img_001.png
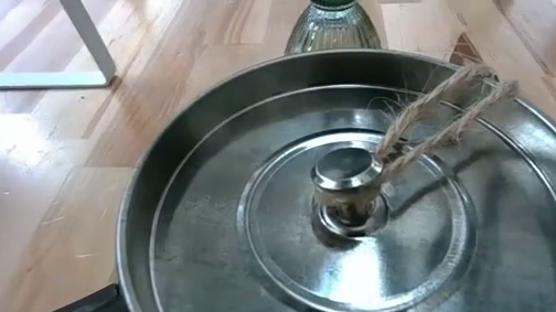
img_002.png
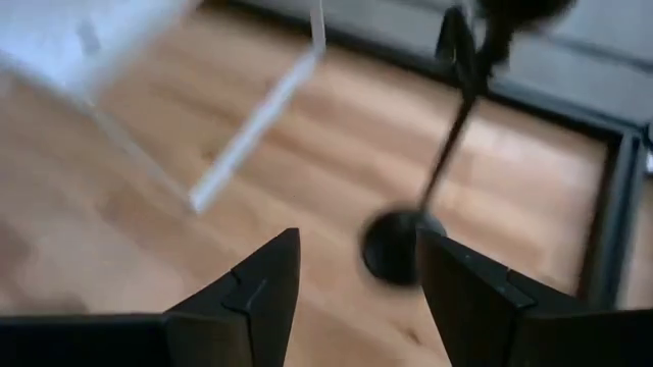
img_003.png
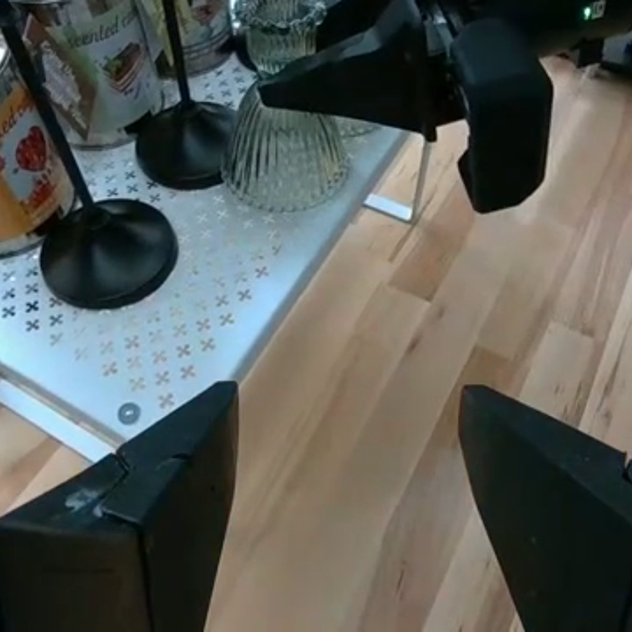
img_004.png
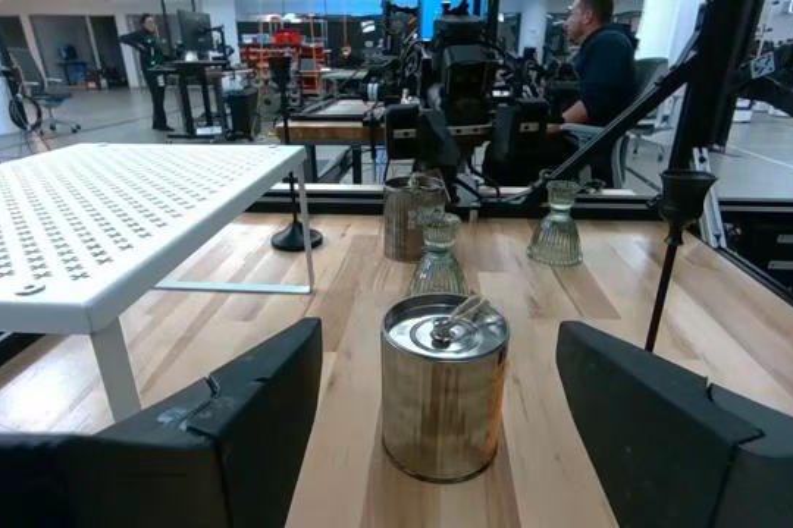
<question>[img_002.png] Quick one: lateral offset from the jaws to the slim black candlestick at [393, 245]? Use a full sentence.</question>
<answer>The left-right offset of the slim black candlestick at [393, 245] with respect to the end effector is 3.7 centimeters to the right.</answer>
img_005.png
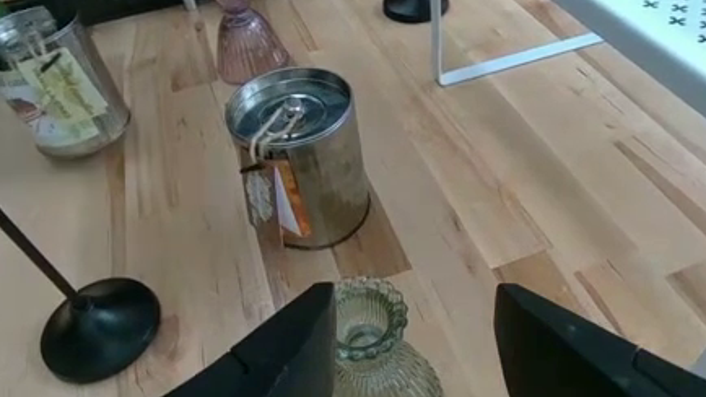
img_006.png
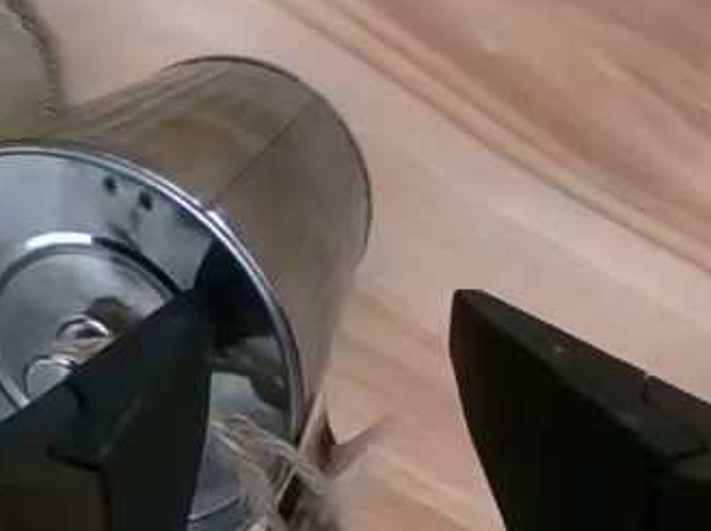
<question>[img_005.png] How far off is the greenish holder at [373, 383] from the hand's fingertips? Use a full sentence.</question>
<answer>The distance from the fingertips to the greenish holder at [373, 383] is 13.5 centimeters.</answer>
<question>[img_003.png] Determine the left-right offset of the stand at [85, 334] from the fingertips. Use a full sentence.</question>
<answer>With respect to the gripper tips, the lateral displacement of the stand at [85, 334] is 11.3 centimeters to the left.</answer>
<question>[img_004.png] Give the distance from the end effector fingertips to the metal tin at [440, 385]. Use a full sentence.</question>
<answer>Measured from the fingertips, the metal tin at [440, 385] is 15.8 centimeters away.</answer>
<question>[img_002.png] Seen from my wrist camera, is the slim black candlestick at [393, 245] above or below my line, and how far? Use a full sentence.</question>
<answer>Seen from the wrist camera, the slim black candlestick at [393, 245] sits off the gripper axis vertically, at 8.1 centimeters down.</answer>
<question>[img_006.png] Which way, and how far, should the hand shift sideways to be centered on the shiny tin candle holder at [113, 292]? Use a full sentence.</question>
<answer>The lateral shift required before the jaws line up with the shiny tin candle holder at [113, 292] is 3.7 centimeters to the left.</answer>
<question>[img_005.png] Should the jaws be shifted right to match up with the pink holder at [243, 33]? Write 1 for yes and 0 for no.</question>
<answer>0</answer>
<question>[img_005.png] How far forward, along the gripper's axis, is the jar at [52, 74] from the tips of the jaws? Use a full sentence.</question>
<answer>Along the tool axis, the jar at [52, 74] sits beyond the tool tip by 30.7 centimeters.</answer>
